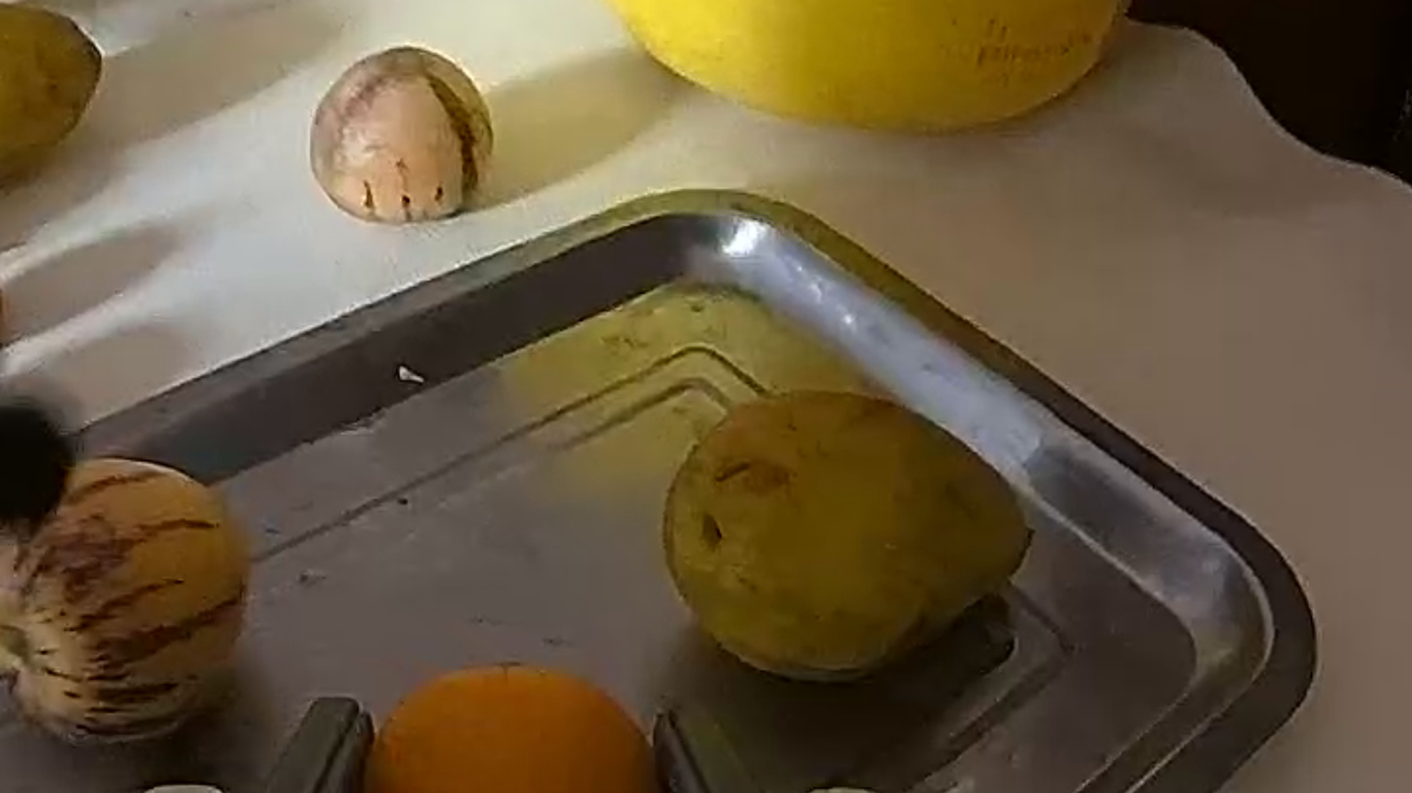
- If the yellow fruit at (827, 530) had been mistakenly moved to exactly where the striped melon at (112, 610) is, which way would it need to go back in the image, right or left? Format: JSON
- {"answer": "right"}
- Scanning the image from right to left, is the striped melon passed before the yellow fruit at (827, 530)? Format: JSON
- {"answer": "no"}
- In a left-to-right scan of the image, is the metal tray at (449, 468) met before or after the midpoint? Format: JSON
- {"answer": "before"}
